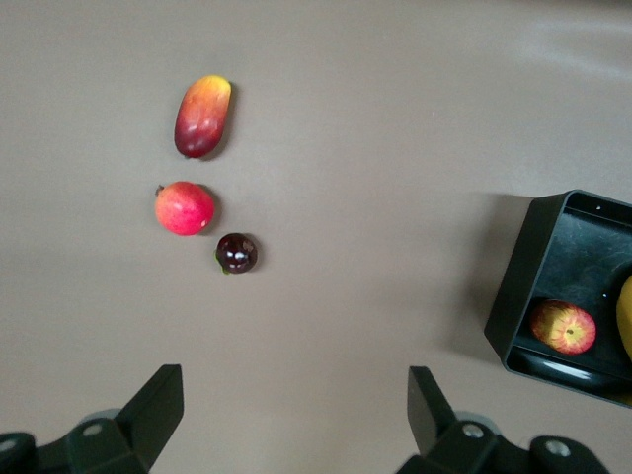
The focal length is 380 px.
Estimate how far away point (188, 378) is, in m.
0.629
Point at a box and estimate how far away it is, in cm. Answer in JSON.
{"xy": [571, 256], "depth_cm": 56.1}
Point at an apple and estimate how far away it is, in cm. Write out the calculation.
Pixel: (558, 323)
Opposite edges: (551, 346), (576, 305)
Span in the image = sqrt((576 - 551)^2 + (346 - 305)^2) = 48 px
True span: about 6.4 cm
Depth = focal length * true span / span in the image = 380 * 6.4 / 48 = 50.7 cm
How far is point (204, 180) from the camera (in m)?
0.587
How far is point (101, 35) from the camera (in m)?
0.572
